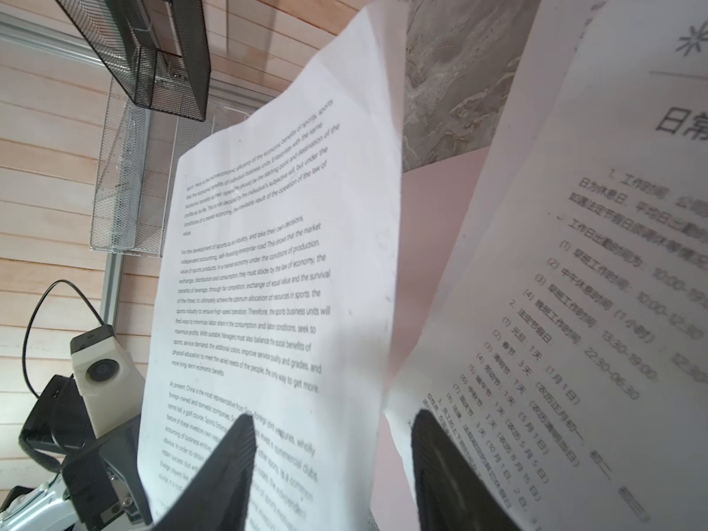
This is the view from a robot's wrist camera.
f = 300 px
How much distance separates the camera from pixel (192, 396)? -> About 152 mm from the camera.
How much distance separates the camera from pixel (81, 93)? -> About 609 mm from the camera.
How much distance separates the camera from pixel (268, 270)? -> About 131 mm from the camera.
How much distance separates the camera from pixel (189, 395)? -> About 153 mm from the camera.
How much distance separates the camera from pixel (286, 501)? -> About 107 mm from the camera.
